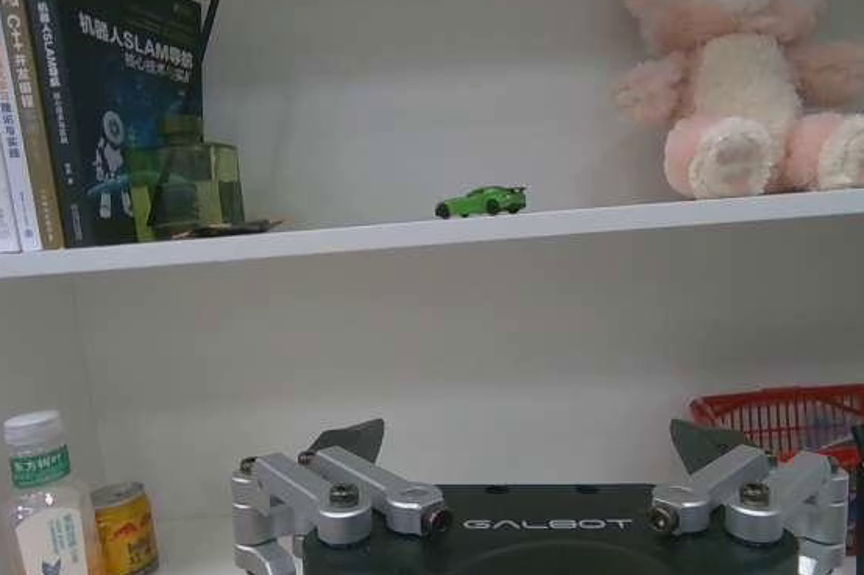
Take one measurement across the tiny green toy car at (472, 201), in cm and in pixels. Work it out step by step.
Actual span: about 7.8 cm
Edges: (436, 205), (525, 197)
Span in the image = sqrt((525 - 436)^2 + (205 - 197)^2) = 89 px
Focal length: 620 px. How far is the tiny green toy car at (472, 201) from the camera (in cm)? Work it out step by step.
Distance from the camera = focal length * actual span / span in the image = 620 * 7.8 / 89 = 54.3 cm
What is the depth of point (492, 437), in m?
0.739
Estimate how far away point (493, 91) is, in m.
0.684
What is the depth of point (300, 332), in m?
0.725
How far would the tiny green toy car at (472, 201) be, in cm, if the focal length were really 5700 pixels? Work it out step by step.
Distance from the camera = focal length * actual span / span in the image = 5700 * 7.8 / 89 = 499.6 cm
